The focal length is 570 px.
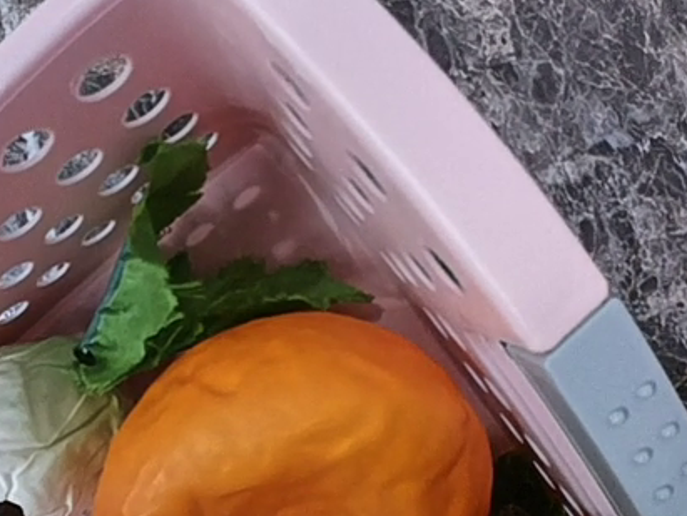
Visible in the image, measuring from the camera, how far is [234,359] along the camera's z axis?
0.088m

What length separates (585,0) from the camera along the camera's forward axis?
0.451ft

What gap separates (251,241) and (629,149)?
0.102 metres

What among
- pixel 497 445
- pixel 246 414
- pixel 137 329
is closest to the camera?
pixel 246 414

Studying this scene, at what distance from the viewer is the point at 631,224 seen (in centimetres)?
13.9

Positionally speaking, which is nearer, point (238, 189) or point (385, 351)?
point (385, 351)

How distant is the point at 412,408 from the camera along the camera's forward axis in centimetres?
8.6

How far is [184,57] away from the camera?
76mm

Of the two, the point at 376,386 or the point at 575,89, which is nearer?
the point at 376,386

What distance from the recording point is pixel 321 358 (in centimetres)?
8.7

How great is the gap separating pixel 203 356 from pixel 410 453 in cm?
3.7

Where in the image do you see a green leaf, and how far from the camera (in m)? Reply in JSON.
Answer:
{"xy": [156, 298], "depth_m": 0.106}

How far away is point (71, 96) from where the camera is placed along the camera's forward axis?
66 mm

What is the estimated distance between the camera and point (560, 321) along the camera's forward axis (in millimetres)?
56

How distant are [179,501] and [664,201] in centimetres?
13.7

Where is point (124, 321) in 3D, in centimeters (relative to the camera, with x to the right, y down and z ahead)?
(-4.4, 1.3, 11.0)

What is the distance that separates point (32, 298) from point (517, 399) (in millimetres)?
103

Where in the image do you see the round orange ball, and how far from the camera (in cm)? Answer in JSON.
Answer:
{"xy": [290, 490], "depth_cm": 8.2}

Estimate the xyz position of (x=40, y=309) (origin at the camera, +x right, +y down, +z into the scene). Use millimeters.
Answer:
(-74, 13, 126)
